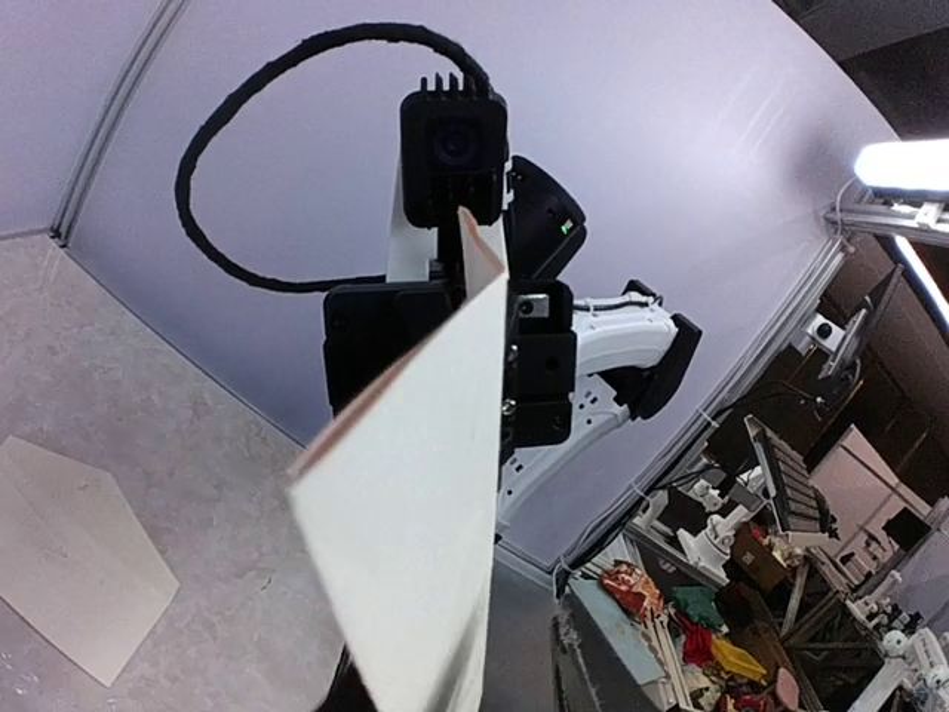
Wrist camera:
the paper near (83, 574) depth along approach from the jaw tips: 0.15 m
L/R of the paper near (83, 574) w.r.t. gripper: Left
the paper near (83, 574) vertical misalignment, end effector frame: Down 0.22 m
